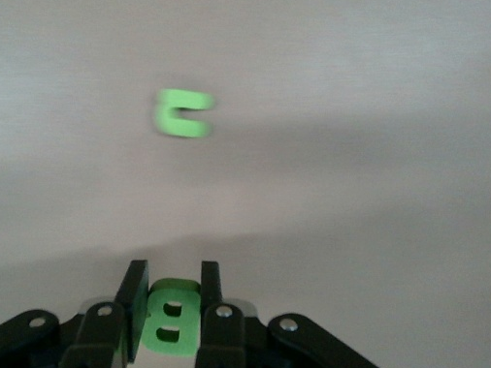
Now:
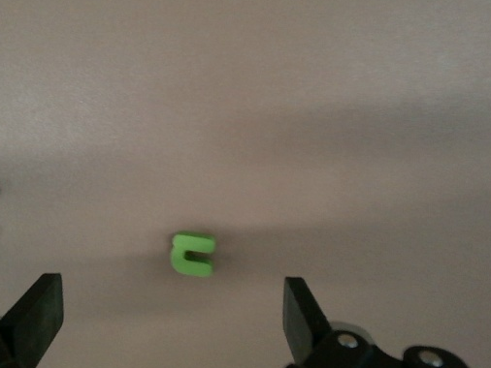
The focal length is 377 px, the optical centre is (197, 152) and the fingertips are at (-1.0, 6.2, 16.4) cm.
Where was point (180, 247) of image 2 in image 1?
[169, 105]
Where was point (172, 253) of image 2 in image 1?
[158, 111]
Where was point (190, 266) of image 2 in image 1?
[180, 125]
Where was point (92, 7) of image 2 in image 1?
out of view
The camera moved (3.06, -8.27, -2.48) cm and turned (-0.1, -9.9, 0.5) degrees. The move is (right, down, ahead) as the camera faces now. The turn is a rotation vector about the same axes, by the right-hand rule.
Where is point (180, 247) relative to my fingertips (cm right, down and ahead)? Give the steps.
Same point in image 1: (169, 105)
Lens distortion: small
Corrected for the turn = (169, 105) rotated by (0.1, 9.9, -0.5) degrees = (234, 104)
Disparity in y = 104 - 247 = -143 px
Pixels from centre = 104 - 152 = -48 px
Depth = (focal length * move down - pixels from centre * move ahead) / disparity = (377 * (-8.27) - (-48) * (-2.48)) / (-143) = (-3117.79 - 119.04) / (-143) = -3236.83 / (-143) = 22.6 cm
Right of the camera = (x - centre x) * depth / focal length = (180 - 197) * 22.6 / 377 = -1.0 cm
Down from the camera = (y - centre y) * depth / focal length = (247 - 152) * 22.6 / 377 = 5.7 cm
From the fingertips = (right, down, depth) - fingertips = (-1.0, 5.7, 22.6) - (-1.0, 6.2, 16.4) = (0.0, -0.5, 6.2) cm
Would the fingertips close on that exact spot? no
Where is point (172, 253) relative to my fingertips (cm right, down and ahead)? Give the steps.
Same point in image 1: (158, 111)
Lens distortion: small
Corrected for the turn = (158, 111) rotated by (0.1, 9.9, -0.5) degrees = (223, 111)
Disparity in y = 111 - 253 = -142 px
Pixels from centre = 111 - 152 = -41 px
Depth = (focal length * move down - pixels from centre * move ahead) / disparity = (377 * (-8.27) - (-41) * (-2.48)) / (-142) = (-3117.79 - 101.68) / (-142) = -3219.47 / (-142) = 22.7 cm
Right of the camera = (x - centre x) * depth / focal length = (172 - 197) * 22.7 / 377 = -1.5 cm
Down from the camera = (y - centre y) * depth / focal length = (253 - 152) * 22.7 / 377 = 6.1 cm
From the fingertips = (right, down, depth) - fingertips = (-1.5, 6.1, 22.7) - (-1.0, 6.2, 16.4) = (-0.5, -0.1, 6.3) cm
Would the fingertips close on that exact spot? no
